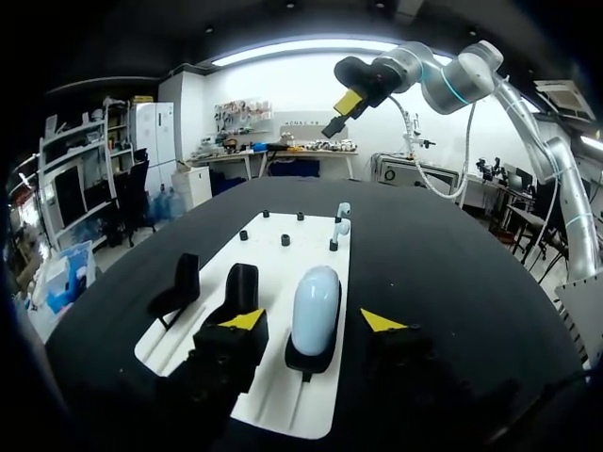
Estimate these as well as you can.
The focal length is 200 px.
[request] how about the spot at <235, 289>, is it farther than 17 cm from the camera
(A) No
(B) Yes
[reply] A
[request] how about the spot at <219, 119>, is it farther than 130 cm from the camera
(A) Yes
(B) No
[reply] A
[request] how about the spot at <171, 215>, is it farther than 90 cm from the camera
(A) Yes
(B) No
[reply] A
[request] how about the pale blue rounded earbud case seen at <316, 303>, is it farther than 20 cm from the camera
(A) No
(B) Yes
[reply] A
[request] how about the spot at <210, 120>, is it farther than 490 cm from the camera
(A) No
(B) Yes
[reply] A
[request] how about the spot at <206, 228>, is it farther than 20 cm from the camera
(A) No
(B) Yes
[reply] B
